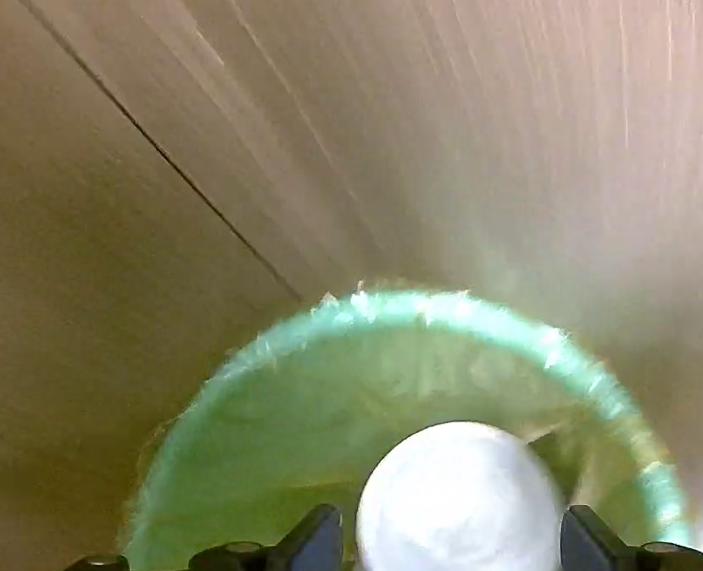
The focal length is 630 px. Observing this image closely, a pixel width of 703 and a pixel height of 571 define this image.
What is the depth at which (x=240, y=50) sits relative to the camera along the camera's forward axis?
263 mm

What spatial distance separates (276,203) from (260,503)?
199mm

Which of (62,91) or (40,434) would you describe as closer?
(62,91)

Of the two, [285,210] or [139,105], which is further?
[285,210]

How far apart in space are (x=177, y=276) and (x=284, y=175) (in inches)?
3.15

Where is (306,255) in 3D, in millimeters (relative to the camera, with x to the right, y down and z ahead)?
(-28, -19, 394)

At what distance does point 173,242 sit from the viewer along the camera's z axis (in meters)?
0.332

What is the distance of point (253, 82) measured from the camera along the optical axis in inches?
11.13

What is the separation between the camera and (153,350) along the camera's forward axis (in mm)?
352

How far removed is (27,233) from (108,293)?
6.1 centimetres

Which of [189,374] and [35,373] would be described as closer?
[35,373]

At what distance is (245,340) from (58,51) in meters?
0.221

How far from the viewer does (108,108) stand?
0.890 feet

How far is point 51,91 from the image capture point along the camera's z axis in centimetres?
24.7

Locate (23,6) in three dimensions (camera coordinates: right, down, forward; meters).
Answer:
(-0.139, -0.118, 0.218)

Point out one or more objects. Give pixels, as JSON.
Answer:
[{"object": "trash can", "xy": [696, 178]}]

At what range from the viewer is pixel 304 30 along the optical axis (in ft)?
0.737

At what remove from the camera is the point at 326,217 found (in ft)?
1.193
